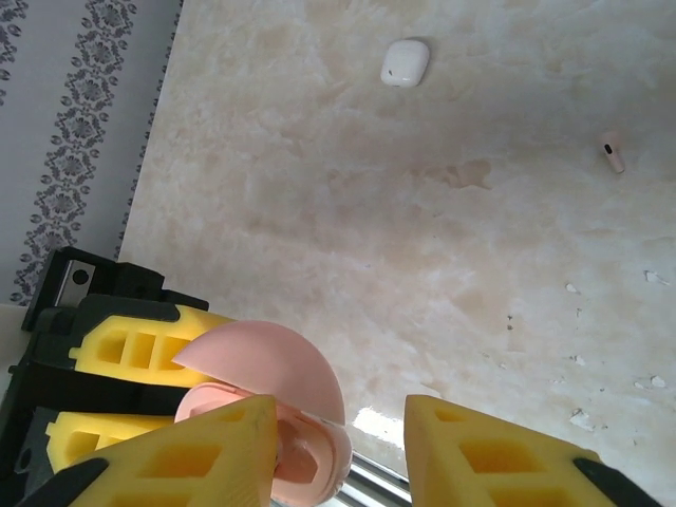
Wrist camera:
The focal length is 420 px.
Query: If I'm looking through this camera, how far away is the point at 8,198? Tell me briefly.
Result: The depth is 57.4 centimeters.
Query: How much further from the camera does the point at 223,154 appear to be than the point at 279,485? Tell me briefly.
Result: About 45.6 centimeters further away.
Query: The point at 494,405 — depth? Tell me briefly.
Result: It's about 33.6 centimeters away.
